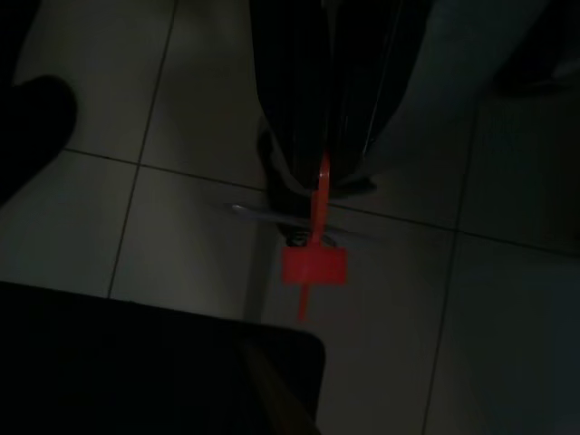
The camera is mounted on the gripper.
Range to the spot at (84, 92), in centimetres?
65.2 centimetres
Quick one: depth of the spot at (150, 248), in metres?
0.651 metres
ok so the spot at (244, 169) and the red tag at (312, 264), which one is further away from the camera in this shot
the spot at (244, 169)
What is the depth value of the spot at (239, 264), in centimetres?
66.4 centimetres
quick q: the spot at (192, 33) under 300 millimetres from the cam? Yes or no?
no
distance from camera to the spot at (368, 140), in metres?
0.078 metres
